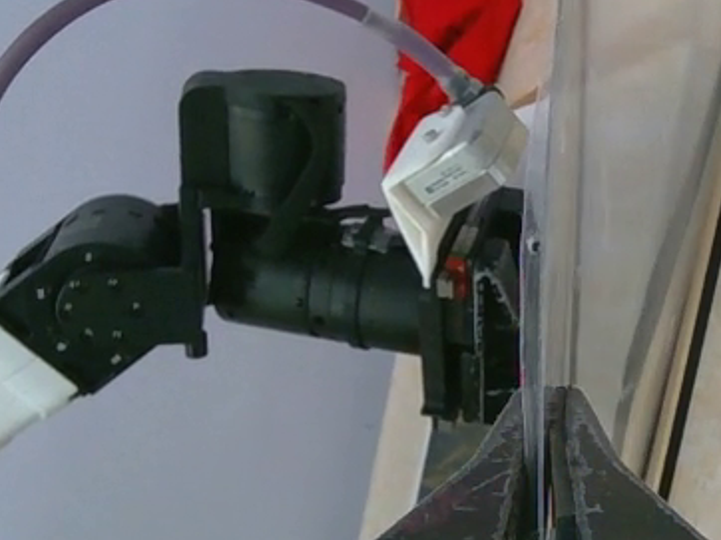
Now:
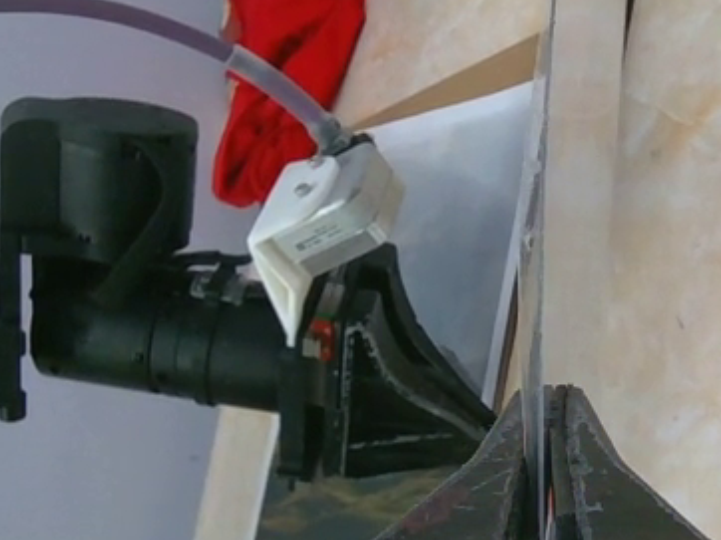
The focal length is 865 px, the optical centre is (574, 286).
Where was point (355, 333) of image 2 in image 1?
[484, 279]
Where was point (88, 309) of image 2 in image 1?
[254, 258]
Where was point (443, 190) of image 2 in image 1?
[587, 160]
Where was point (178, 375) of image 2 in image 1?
[332, 318]
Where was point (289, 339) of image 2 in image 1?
[425, 280]
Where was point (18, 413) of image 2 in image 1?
[201, 350]
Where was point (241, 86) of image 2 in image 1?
[411, 77]
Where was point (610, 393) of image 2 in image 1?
out of view
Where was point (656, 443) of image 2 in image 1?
out of view
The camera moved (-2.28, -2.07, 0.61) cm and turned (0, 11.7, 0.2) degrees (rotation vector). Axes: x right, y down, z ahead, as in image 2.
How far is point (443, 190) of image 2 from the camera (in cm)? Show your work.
Same point in image 1: (587, 160)
Lens distortion: small
Corrected for the turn = (587, 160) rotated by (0, -11.7, -0.2) degrees = (408, 158)
Parallax in x = 408 − 443 = -35 px
Pixels from centre = 408 − 574 = -166 px
Depth = (focal length × move right − pixels from centre × move ahead) / parallax = (865 × (-2.28) − (-166) × 0.61) / (-35) = (-1972.2 − (-101.26)) / (-35) = -1870.94 / (-35) = 53.5 cm
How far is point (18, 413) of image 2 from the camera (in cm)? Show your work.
Same point in image 1: (201, 350)
Lens distortion: small
Corrected for the turn = (201, 350) rotated by (0, -11.7, -0.2) degrees = (-32, 360)
Parallax in y = 360 − 413 = -53 px
Pixels from centre = 360 − 286 = 74 px
Depth = (focal length × move down − pixels from centre × move ahead) / parallax = (865 × (-2.07) − 74 × 0.61) / (-53) = (-1790.55 − 45.14) / (-53) = -1835.69 / (-53) = 34.6 cm
